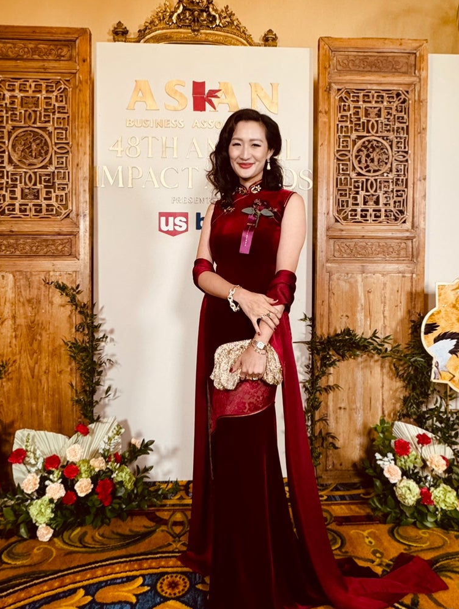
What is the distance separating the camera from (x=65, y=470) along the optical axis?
278 cm

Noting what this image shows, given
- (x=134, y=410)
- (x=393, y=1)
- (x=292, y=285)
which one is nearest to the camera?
(x=292, y=285)

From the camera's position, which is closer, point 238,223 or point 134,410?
point 238,223

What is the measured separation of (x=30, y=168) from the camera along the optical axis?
3.06 m

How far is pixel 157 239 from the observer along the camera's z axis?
318 cm

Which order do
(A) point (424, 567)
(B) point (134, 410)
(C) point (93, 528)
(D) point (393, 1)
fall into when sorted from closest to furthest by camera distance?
(A) point (424, 567) → (C) point (93, 528) → (B) point (134, 410) → (D) point (393, 1)

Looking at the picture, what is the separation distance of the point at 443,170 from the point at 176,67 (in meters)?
1.97

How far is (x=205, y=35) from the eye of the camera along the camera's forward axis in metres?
3.59

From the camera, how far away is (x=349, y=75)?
10.3ft

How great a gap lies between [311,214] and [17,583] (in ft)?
8.68

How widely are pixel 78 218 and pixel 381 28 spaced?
3.17m

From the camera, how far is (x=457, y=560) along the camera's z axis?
97.8 inches

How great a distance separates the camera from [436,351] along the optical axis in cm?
292

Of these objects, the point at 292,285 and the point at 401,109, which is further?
the point at 401,109

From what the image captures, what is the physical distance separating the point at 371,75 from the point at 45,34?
2165 mm

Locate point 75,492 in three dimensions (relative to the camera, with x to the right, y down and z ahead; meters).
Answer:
(-0.88, 1.06, 2.82)

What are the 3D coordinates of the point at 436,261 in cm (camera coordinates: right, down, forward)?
(145, -31, 334)

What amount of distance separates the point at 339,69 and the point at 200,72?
94 centimetres

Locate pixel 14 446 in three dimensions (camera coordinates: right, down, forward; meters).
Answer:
(-1.31, 0.85, 2.98)

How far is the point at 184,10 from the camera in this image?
3.58 meters

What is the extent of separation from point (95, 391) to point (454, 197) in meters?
2.78

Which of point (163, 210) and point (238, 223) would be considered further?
point (163, 210)

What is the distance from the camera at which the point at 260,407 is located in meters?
1.86
